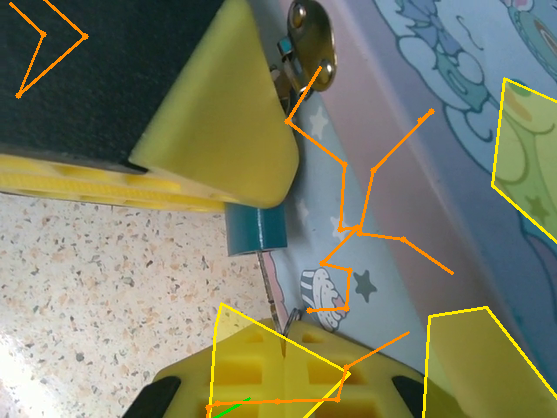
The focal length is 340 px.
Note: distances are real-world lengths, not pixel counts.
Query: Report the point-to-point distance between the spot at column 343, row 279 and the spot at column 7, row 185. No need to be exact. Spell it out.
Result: three inches
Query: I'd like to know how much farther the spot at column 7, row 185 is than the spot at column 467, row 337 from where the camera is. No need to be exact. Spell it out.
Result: one inch
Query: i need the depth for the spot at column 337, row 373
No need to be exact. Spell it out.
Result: three inches
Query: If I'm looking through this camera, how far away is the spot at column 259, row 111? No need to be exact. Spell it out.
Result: three inches
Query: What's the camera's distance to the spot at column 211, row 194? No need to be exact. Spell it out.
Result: three inches
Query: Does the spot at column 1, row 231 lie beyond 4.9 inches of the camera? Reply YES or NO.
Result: YES
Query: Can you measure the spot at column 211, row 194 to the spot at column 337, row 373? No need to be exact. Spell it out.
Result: two inches
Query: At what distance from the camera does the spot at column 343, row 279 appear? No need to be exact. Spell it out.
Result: three inches
